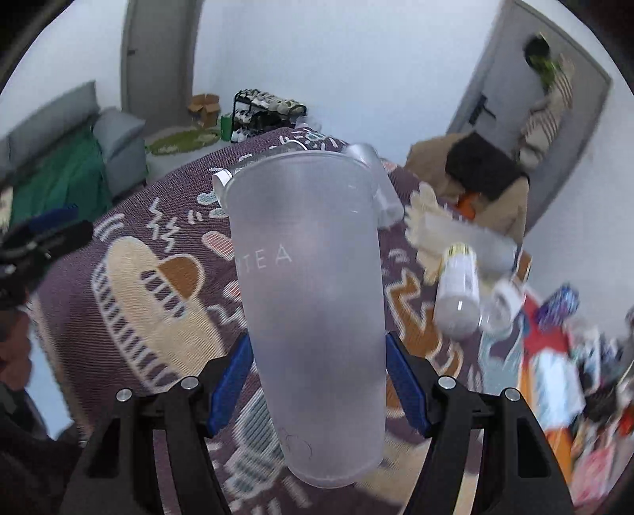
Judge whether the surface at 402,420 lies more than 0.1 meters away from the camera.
Yes.
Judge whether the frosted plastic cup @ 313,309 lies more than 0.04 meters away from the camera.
Yes.
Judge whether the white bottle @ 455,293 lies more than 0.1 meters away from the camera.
Yes.
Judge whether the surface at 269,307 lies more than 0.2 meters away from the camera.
No.
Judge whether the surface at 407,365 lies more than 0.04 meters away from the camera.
Yes.
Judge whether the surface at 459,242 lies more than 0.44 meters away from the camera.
No.
